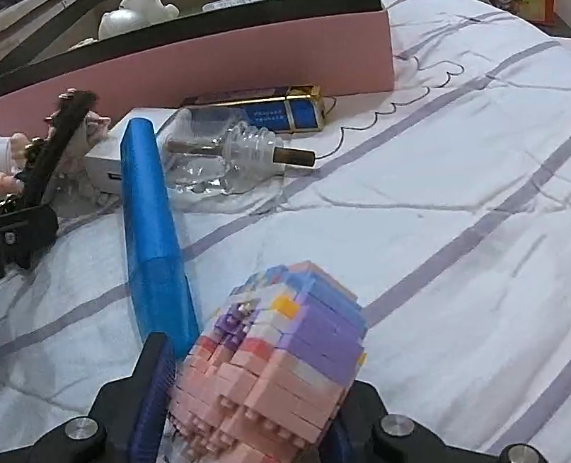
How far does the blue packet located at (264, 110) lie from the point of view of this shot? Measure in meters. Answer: 0.213 m
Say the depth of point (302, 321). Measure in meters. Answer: 0.083 m
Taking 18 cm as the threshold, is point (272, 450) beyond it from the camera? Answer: no
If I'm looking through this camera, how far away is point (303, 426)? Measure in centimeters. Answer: 7.6 cm
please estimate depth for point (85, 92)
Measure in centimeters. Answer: 19.2 cm
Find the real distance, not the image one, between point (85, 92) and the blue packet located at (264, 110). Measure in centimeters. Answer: 9.0 cm
